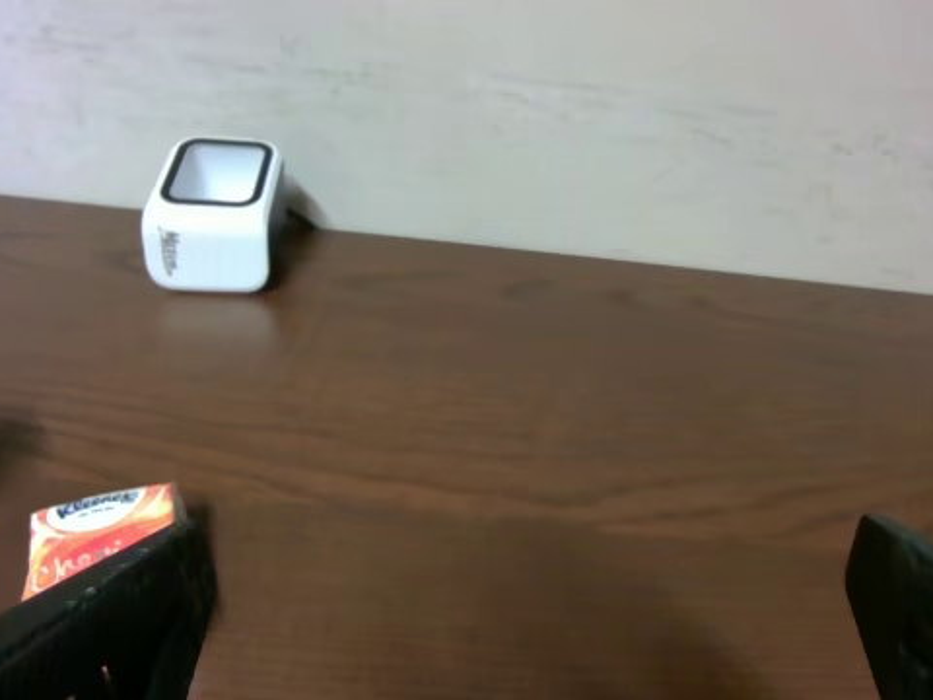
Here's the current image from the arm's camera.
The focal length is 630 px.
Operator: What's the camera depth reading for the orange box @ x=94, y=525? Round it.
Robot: Approx. 25 centimeters.
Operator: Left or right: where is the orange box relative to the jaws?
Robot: Left.
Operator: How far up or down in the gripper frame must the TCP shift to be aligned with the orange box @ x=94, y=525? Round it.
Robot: Down 10 centimeters.
